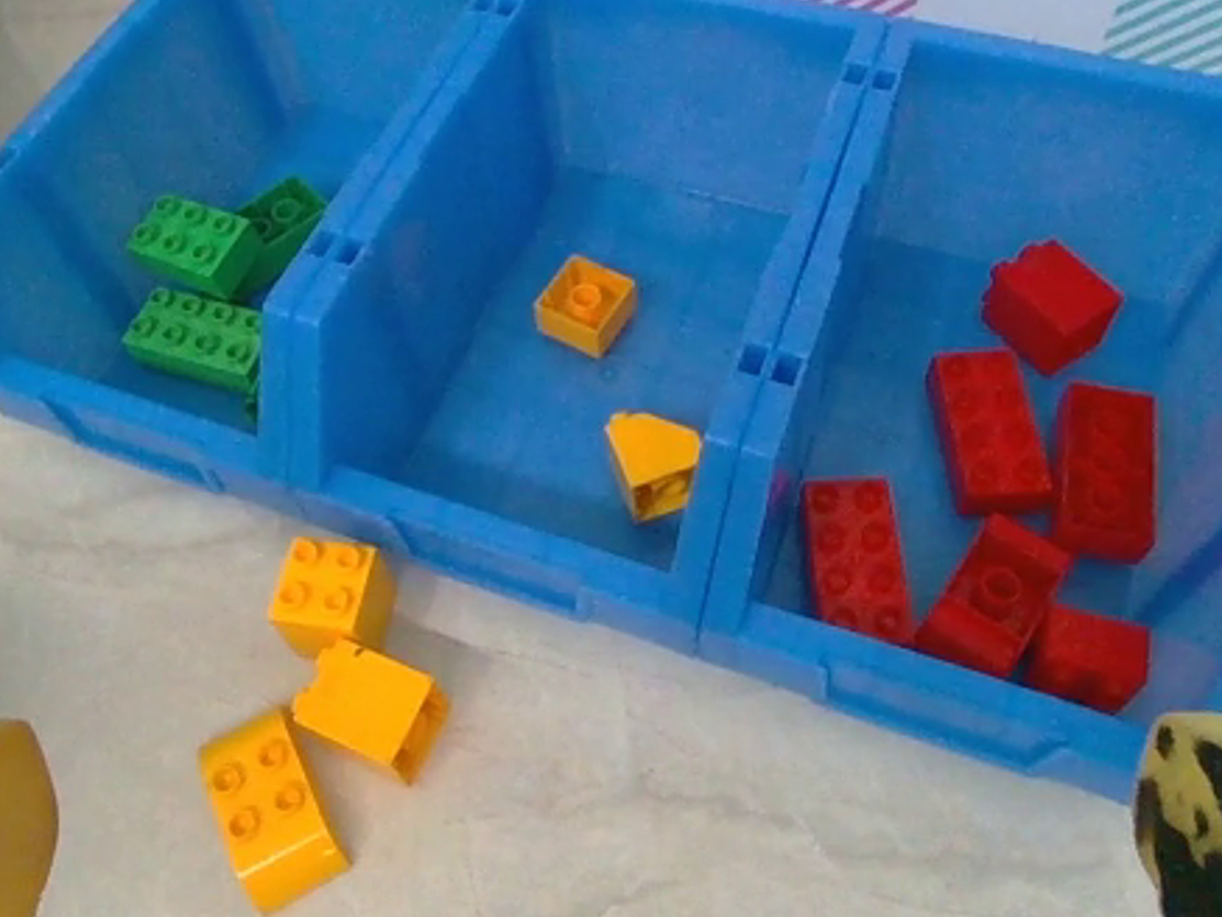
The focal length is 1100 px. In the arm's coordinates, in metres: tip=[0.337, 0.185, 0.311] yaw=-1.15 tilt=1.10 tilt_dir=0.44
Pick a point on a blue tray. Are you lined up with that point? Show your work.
Blue tray: at (1094, 74)
Spot straight below the gripper: below the image
Gap right in the image ≈ 0.178 m
Gap up in the image ≈ 0.292 m
Image right, in the arm's axes = (cos(yaw), sin(yaw)) = (cos(-1.15), sin(-1.15)) = (0.408, -0.913)
Image up, in the arm's axes = (-sin(yaw), cos(yaw)) = (0.913, 0.408)
Move = gap right · image right + gap up · image up = 0.178 · (0.408, -0.913) + 0.292 · (0.913, 0.408) = (0.339, -0.043) m
Goal = tip + move = (0.337, 0.185) + (0.339, -0.043) = (0.676, 0.142) m
Distance to move = √(0.339² + (-0.043)²) = 0.342 m
Lined up (within 0.02 m)? 0.342 ≥ 0.02, so no
